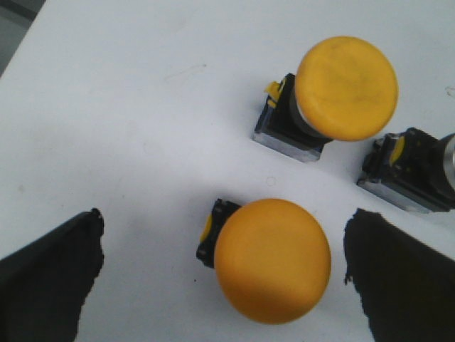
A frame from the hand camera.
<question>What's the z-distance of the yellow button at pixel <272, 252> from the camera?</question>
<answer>11.2 cm</answer>
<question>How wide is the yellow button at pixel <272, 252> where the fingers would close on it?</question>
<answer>3.8 cm</answer>
